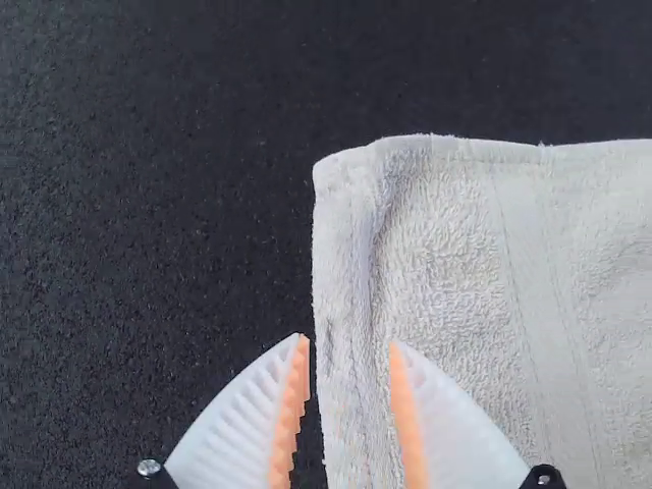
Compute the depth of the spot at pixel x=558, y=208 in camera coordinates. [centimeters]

18.5 centimeters

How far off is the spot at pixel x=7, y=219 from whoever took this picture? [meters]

0.169 meters

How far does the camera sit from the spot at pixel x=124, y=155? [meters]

0.182 meters

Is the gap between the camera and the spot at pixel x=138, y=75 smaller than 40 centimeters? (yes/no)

Yes

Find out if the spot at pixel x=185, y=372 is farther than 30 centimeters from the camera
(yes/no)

No

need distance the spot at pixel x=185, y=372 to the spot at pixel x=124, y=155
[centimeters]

8.0 centimeters

